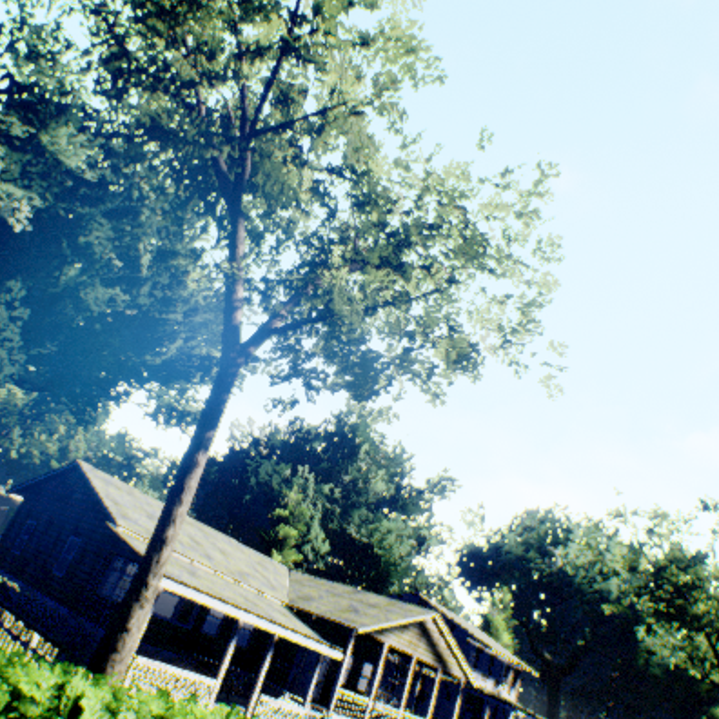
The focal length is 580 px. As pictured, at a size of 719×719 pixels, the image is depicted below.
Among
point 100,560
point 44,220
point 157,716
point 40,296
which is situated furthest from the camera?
point 40,296

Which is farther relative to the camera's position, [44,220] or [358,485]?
[358,485]

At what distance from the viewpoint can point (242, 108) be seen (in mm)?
15863

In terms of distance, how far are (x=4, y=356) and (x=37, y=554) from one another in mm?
20062

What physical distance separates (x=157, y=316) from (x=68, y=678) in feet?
145

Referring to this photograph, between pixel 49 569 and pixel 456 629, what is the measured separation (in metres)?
34.1

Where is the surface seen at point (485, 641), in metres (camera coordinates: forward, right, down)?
(47.80, 9.81, 22.59)

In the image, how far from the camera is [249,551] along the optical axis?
108 feet

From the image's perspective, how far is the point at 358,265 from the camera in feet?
60.3

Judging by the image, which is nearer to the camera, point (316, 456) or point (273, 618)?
point (273, 618)

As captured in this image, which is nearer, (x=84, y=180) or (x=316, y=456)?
(x=84, y=180)

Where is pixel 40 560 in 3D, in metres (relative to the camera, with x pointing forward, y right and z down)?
(24.39, -14.11, 8.87)

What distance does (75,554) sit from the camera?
75.5 ft

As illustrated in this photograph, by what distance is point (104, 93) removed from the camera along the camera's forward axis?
1401 centimetres

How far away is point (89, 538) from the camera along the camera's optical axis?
23.0 m

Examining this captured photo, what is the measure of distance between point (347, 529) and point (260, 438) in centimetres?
1717

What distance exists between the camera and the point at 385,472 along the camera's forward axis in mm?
68517

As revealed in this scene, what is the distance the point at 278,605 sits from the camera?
88.4 feet

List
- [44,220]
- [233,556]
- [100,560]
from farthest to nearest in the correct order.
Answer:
[44,220] > [233,556] > [100,560]

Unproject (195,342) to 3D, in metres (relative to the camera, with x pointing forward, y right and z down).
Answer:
(51.75, -15.17, -1.54)

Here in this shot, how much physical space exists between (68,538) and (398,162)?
20497 mm

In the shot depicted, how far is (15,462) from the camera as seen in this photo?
74.4 m

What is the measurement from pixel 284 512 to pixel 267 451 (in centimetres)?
2232
